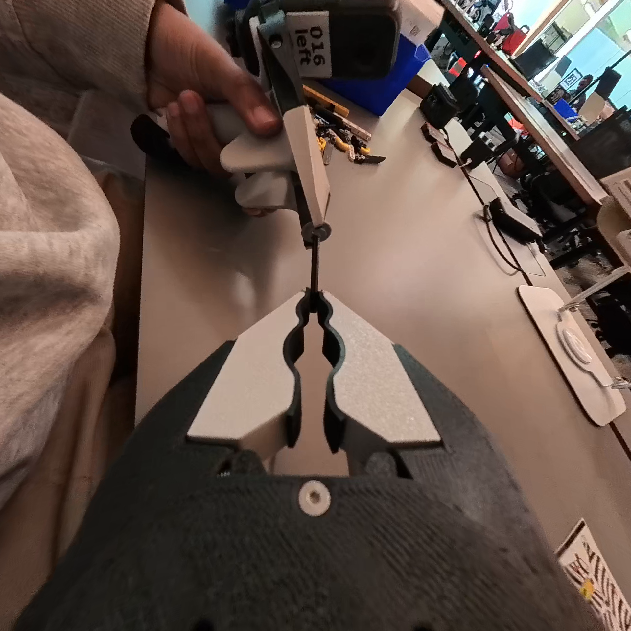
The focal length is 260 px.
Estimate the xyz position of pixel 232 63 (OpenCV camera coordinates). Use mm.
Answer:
(-51, -154, 162)

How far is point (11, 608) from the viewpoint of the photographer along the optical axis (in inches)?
3.89

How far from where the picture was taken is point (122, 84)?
18.1 cm

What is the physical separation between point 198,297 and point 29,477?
0.117m

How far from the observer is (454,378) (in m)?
0.269

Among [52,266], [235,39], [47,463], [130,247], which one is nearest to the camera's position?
[52,266]

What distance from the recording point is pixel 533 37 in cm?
441.4

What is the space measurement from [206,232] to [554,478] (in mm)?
412

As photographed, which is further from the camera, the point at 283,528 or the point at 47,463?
the point at 47,463

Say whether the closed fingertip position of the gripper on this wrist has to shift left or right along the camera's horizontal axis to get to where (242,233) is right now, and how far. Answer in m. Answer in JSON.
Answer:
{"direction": "left", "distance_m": 0.061}

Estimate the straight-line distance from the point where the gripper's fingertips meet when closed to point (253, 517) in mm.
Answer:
117

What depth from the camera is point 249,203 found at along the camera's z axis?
0.640 ft

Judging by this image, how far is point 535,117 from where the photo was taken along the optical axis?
176.7 centimetres

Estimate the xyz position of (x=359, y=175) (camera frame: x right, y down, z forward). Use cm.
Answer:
(5.9, -18.8, 35.7)

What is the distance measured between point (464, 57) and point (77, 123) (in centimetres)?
252.7

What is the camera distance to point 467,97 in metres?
0.595

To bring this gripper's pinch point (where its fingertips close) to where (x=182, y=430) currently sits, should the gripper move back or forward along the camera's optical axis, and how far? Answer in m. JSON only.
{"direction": "back", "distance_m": 0.087}

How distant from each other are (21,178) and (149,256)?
0.064 m

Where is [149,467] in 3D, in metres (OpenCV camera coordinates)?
(-0.037, 0.033, 0.058)

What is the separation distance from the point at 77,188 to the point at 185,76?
0.108m

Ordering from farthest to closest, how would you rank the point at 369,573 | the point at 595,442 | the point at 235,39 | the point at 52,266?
the point at 595,442
the point at 235,39
the point at 52,266
the point at 369,573

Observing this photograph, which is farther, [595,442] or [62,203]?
[595,442]

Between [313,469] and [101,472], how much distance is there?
0.110 meters

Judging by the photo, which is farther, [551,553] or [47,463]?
[47,463]

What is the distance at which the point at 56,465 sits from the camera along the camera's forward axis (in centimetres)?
12.8

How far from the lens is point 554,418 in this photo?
1.063ft

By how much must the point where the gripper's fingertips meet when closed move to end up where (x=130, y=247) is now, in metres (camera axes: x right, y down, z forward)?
(-0.135, -0.035, 0.040)
